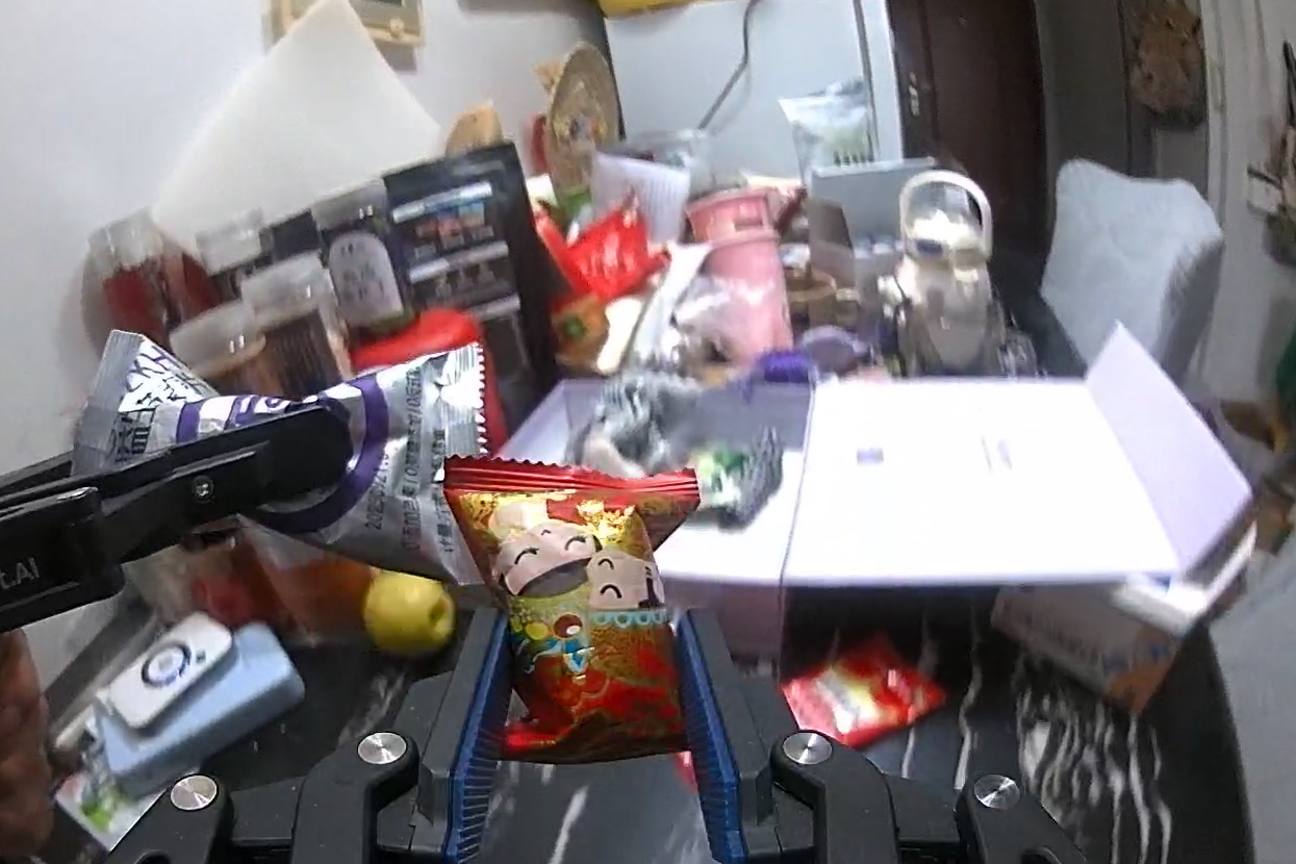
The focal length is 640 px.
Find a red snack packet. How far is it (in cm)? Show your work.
Position in the image: (564, 545)
Edges: (555, 761), (572, 467)
Size in pixels = √((572 - 555)² + (761 - 467)²) = 294 px
Actual size ≈ 5.6 cm
Distance from the camera = focal length × actual size / size in pixels = 640 × 5.6 / 294 = 12.2 cm
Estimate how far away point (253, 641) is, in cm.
37.9
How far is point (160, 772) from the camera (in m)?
0.299
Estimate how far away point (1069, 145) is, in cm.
251.8
